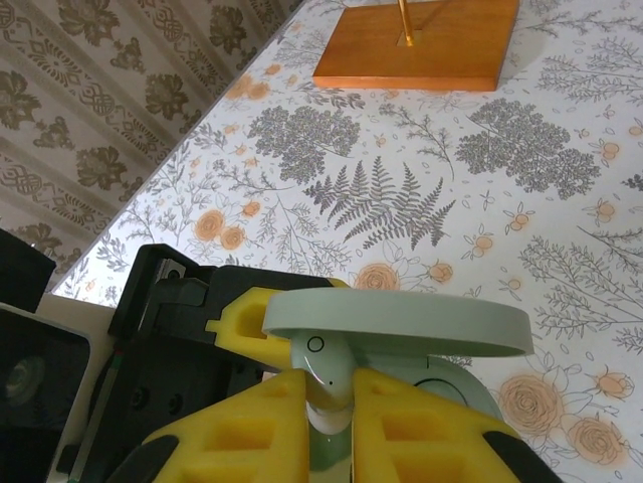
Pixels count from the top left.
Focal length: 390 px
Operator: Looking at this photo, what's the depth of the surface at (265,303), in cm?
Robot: 12.0
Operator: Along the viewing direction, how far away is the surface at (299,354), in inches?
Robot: 3.8
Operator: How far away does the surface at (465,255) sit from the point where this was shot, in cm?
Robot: 33.7
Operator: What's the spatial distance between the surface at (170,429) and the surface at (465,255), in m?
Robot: 0.309
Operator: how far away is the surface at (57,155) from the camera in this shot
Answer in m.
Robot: 0.514
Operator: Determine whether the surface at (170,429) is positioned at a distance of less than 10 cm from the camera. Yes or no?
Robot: Yes.
